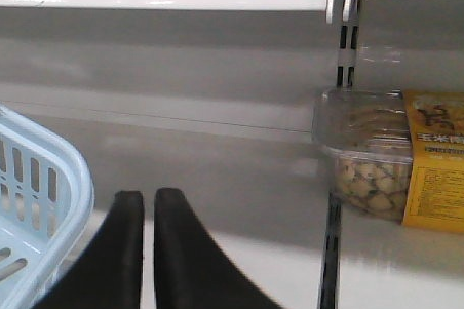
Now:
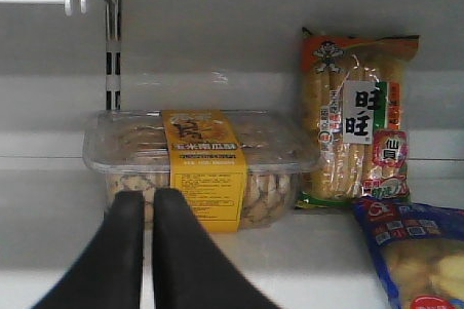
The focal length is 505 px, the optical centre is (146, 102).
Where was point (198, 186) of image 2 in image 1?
[446, 183]
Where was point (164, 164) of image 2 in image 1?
[405, 156]
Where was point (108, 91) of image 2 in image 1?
[340, 66]
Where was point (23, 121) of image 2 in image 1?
[248, 92]
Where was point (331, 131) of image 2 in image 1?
out of view
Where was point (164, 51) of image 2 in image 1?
[412, 26]
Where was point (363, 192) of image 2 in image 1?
out of view
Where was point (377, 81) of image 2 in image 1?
out of view
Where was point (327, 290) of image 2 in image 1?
out of view
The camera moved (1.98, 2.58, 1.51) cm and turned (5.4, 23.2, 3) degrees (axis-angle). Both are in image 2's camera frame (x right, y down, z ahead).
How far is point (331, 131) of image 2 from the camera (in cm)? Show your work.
Match in image 1: out of view, so can't triangulate
Estimated depth ≈ 56.8 cm
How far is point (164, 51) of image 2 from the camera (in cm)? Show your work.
Match in image 1: (412, 26)
Lens distortion: small
With the camera's turn undone = (412, 26) rotated by (-5.4, -23.2, -3) degrees = (183, 73)
Parallax in y = 73 - 51 = 22 px
Pixels from centre = 73 - 102 = -29 px
Depth = (focal length · move down - pixels from centre · move ahead) / parallax = (505 · 2.58 - (-29) · 1.51) / 22 = (1302.9 - (-43.79)) / 22 = 1346.69 / 22 = 61.2 cm
